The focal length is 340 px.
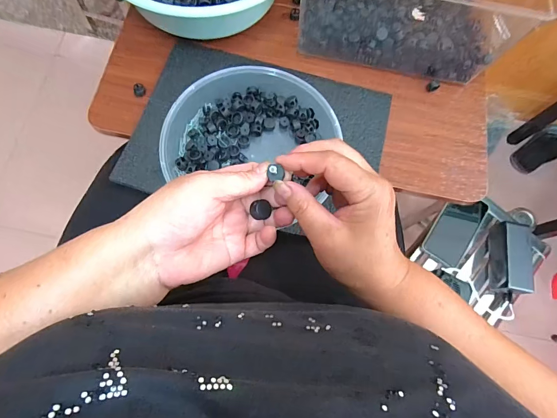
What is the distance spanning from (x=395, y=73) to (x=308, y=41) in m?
0.153

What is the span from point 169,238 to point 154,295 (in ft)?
0.146

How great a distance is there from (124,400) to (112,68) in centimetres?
53.1

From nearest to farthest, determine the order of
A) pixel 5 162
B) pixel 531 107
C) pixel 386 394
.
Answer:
pixel 386 394 → pixel 5 162 → pixel 531 107

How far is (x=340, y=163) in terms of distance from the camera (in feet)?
0.795

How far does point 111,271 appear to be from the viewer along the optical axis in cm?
21.3

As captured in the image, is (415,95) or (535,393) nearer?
(535,393)

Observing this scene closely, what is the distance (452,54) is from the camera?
0.511 meters

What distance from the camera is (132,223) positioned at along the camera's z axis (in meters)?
0.222

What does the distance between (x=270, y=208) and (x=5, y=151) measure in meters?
1.107

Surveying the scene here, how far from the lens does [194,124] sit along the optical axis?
0.468 metres

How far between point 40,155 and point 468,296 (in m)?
1.206

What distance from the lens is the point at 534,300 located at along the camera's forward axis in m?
1.017

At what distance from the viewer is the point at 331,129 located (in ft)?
1.496

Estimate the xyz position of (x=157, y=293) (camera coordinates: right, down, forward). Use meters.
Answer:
(-0.086, 0.060, 0.232)

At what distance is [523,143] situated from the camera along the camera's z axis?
47.02 inches

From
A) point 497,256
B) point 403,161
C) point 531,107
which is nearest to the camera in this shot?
point 403,161

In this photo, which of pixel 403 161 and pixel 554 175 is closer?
pixel 403 161

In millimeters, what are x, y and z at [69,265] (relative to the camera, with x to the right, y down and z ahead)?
(-131, 36, 205)

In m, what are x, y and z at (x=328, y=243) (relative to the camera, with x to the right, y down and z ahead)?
(0.035, 0.025, 0.244)

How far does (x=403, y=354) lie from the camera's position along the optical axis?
0.176m

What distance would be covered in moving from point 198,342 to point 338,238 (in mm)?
123
